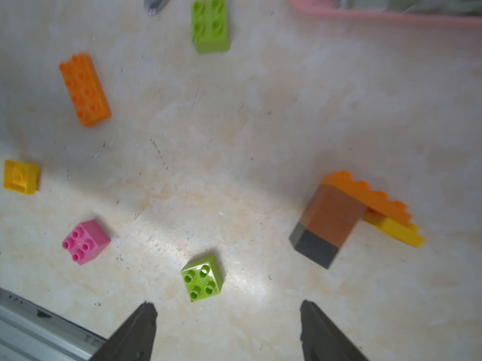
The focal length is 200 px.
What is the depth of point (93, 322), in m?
0.239
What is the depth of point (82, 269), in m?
0.237
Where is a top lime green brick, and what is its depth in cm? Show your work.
Location: (209, 32)
Opposite edges: (191, 27), (227, 24)
Size in pixels = sqrt((227 - 191)^2 + (27 - 24)^2) = 36 px
Real size ≈ 3.1 cm
Distance from the camera = focal length * real size / size in pixels = 200 * 3.1 / 36 = 17.2 cm
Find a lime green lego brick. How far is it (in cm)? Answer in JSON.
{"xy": [199, 273], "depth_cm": 19.3}
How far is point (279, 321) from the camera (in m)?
0.205
